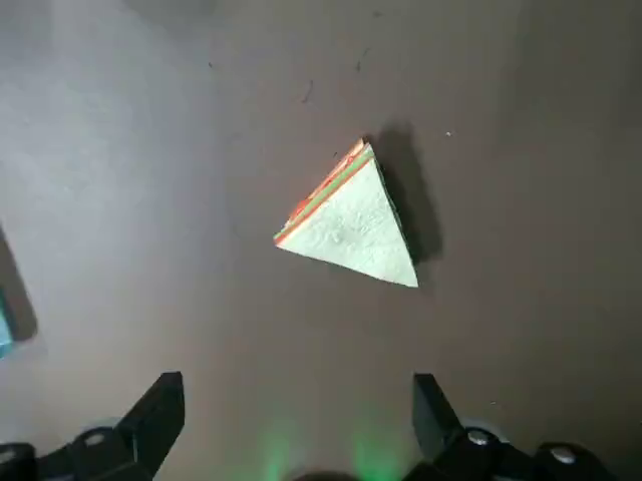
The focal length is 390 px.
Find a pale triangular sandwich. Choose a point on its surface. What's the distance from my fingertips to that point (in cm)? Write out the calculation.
Where the fingertips would meet: pixel (301, 378), depth ≈ 15.6 cm
Pale triangular sandwich: pixel (344, 225), depth ≈ 34.3 cm
Forward = object depth - fingertip depth = 34.3 - 15.6 = 18.7 cm
Right of the fingertips ≈ 2.8 cm
Down from the fingertips ≈ -6.9 cm
Straight-line distance = √(forward² + right² + down²) = √(18.7² + 2.8² + (-6.9)²) = 20.1 cm
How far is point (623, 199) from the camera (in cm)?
38.7
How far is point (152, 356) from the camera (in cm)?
47.4
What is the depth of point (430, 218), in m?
0.395
